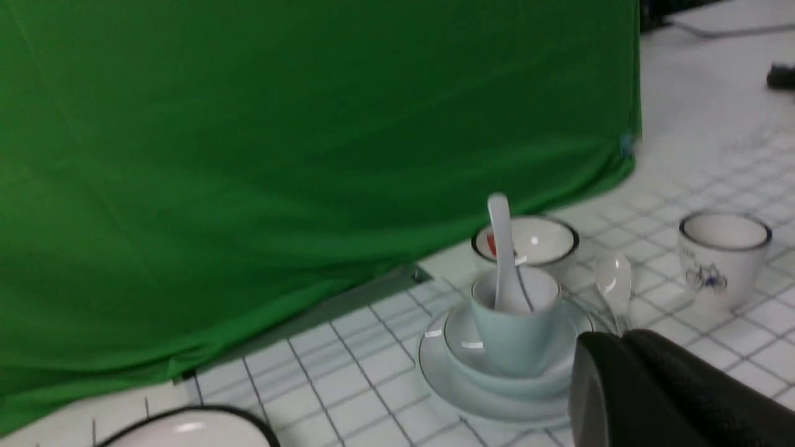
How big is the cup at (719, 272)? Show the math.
Real span ≈ 9.7 cm
Edges: (714, 309), (728, 212)
Span in pixels = √((728 − 714)² + (309 − 212)²) = 98 px
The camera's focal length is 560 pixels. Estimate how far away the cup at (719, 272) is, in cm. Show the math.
Depth = focal length × real span ÷ span in pixels = 560 × 9.7 ÷ 98 = 55.4 cm
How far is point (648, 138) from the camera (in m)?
0.96
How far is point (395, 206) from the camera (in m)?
0.67
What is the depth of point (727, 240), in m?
0.55
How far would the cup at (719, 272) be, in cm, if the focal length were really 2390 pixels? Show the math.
Depth = focal length × real span ÷ span in pixels = 2390 × 9.7 ÷ 98 = 236.6 cm
